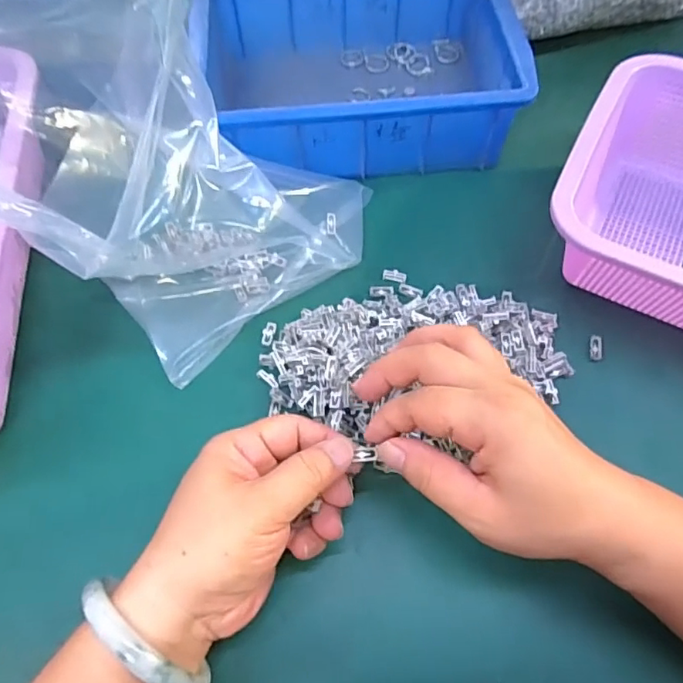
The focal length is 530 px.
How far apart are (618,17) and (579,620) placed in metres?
0.492

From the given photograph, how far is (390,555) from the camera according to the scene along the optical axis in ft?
0.944

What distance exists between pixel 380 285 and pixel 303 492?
178 millimetres

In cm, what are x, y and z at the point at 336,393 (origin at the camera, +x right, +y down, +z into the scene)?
(-0.3, 3.2, 31.9)

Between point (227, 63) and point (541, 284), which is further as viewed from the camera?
point (227, 63)

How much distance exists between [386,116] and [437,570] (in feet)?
0.970

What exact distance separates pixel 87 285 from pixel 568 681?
37.4 cm

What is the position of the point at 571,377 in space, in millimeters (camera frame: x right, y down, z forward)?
(146, 23, 336)

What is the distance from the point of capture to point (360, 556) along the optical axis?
0.943ft

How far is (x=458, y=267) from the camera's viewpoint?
38.0 centimetres

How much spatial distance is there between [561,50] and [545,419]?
43.8 cm

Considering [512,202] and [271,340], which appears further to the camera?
[512,202]

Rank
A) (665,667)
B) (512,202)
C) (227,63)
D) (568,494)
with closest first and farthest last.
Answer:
(568,494) < (665,667) < (512,202) < (227,63)

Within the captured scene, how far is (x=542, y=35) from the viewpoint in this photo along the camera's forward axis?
0.466 metres

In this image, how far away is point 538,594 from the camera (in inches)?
10.66

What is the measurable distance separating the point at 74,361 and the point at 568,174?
337mm

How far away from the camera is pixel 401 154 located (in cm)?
40.2

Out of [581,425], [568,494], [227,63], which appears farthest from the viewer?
[227,63]

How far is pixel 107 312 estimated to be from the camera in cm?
36.1

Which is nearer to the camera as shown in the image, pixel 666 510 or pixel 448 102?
pixel 666 510

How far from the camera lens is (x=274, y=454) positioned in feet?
0.848

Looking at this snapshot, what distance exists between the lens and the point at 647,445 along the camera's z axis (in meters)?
0.320

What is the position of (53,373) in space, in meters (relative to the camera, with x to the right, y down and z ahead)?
(-0.189, 0.021, 0.347)
